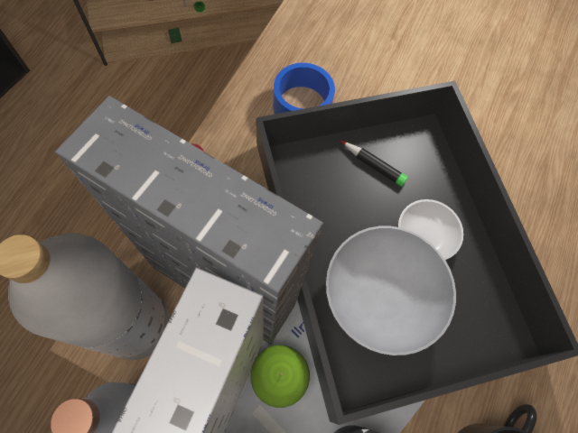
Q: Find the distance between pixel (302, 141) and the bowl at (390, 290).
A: The distance is about 26.1 cm.
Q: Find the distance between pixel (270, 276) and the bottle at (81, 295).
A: The distance is about 15.5 cm.
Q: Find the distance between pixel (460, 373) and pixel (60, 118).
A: The distance is about 150.4 cm.
